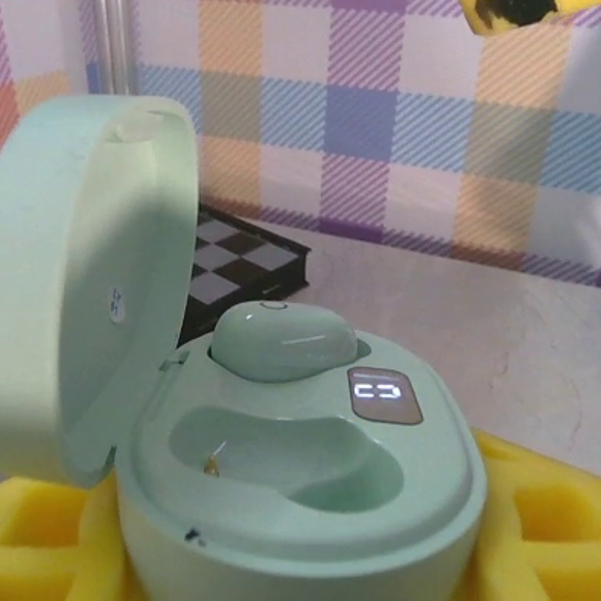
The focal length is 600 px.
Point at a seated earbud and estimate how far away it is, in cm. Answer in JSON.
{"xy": [267, 341], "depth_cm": 8.1}
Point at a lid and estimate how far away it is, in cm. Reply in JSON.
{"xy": [50, 419], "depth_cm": 4.8}
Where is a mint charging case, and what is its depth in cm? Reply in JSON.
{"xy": [270, 467], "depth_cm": 6.6}
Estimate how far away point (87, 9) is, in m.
0.764
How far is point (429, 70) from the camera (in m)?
0.687
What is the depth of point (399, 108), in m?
0.716
